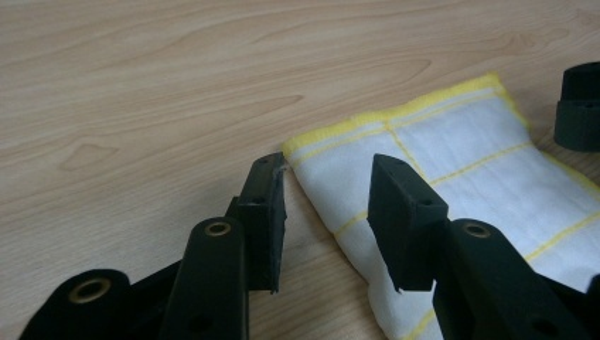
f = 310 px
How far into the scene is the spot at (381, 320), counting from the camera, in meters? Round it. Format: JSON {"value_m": 0.11}
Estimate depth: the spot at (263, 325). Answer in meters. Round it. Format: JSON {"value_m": 0.11}
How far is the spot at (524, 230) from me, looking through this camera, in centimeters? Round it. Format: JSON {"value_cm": 13}
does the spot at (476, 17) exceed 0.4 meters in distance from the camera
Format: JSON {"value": false}
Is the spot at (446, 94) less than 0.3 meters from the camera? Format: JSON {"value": true}
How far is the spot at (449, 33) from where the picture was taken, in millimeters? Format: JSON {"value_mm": 223}
